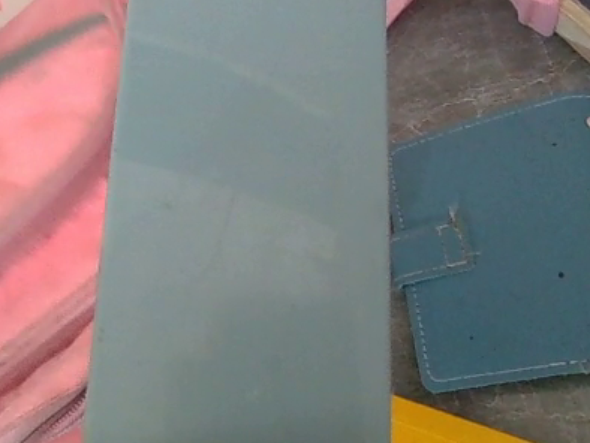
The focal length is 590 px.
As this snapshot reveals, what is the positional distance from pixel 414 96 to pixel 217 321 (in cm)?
23.5

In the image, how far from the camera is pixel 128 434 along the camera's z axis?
58mm

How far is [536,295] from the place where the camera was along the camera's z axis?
8.24 inches

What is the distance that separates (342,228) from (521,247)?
0.169 metres

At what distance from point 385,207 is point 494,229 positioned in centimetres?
16.8

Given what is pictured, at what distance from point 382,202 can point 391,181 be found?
0.185m

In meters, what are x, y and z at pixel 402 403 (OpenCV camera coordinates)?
(0.038, 0.066, 0.214)

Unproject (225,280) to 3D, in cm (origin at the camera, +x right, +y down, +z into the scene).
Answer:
(-0.8, 0.7, 6.4)

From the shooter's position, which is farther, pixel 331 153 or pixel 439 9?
pixel 439 9

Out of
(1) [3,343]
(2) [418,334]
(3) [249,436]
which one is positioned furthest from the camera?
(2) [418,334]

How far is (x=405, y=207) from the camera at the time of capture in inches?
9.53

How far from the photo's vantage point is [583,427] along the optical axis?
0.204m

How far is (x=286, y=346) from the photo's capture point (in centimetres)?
6.2

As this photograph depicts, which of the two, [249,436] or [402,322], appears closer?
[249,436]

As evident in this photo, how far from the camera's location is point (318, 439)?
6.0cm

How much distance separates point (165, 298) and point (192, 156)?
0.056ft

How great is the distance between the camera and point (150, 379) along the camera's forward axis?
0.060 m

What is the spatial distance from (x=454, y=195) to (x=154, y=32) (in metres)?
0.182

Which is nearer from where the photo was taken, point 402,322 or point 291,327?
point 291,327

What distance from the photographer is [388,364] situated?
0.063m

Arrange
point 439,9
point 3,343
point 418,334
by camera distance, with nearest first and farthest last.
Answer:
point 3,343, point 418,334, point 439,9

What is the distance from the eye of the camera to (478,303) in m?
0.215

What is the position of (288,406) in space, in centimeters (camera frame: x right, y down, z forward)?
(-0.1, 1.9, 6.0)
